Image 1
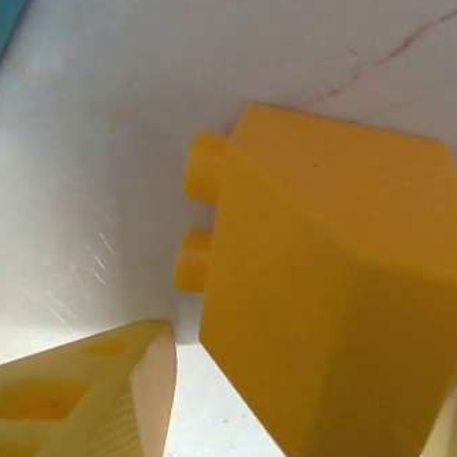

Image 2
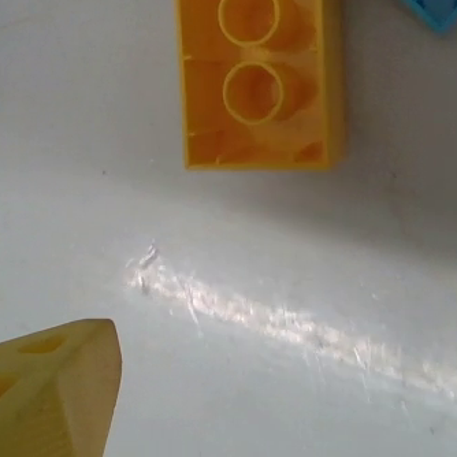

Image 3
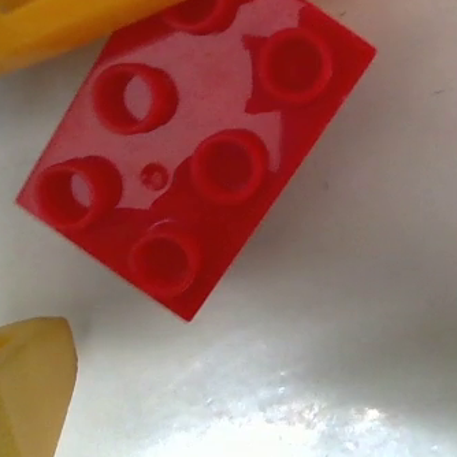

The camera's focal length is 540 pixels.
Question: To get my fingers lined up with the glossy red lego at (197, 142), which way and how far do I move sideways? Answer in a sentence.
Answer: Laterally, the glossy red lego at (197, 142) lies away from the gripper tips by 14 mm to the left.

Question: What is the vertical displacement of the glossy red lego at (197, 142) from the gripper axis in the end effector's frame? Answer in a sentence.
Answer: In end-effector coordinates, the vertical delta from the gripper's pointing axis to the glossy red lego at (197, 142) is 41 mm up.

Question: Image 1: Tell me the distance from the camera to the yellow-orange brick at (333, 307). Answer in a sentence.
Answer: The image puts the yellow-orange brick at (333, 307) at a depth of 56 mm.

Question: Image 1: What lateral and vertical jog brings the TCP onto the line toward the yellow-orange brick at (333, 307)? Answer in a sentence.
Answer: Lining the jaws up with the yellow-orange brick at (333, 307) requires a translation of 4 mm to the right and 33 mm up.

